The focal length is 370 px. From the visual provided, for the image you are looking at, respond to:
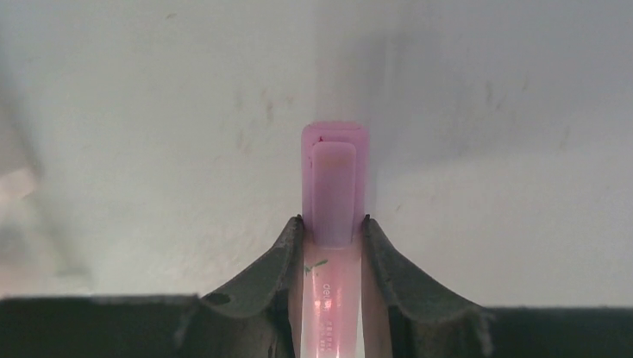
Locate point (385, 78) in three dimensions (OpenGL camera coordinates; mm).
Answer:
(28, 41, -151)

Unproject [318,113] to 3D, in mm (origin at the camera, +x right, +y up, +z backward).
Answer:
(1, 28, -162)

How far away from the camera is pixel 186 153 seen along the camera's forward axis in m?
0.182

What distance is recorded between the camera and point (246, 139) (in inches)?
6.81

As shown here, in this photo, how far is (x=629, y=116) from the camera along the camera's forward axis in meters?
0.137

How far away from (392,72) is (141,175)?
0.133 m

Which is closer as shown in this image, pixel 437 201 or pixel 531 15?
pixel 531 15

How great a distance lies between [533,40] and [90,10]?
182 millimetres

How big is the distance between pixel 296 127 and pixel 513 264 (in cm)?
12.0

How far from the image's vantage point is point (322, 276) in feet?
0.474

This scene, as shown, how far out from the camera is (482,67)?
0.465 ft

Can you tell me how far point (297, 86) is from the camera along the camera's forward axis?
159mm

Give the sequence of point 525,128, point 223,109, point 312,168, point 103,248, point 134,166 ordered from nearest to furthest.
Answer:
point 312,168 < point 525,128 < point 223,109 < point 134,166 < point 103,248

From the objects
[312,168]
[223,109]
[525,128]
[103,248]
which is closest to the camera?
[312,168]

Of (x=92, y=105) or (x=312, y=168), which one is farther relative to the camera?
(x=92, y=105)

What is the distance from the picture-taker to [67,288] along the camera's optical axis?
9.18 inches

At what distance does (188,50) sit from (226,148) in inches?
1.78

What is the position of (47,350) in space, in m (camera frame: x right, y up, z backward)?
(-0.023, -0.014, -0.032)

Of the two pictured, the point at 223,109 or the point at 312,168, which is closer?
the point at 312,168

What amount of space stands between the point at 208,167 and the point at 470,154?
121mm

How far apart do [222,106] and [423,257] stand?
0.386 ft

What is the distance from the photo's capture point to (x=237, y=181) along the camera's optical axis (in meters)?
0.182

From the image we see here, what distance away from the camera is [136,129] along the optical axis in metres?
0.182
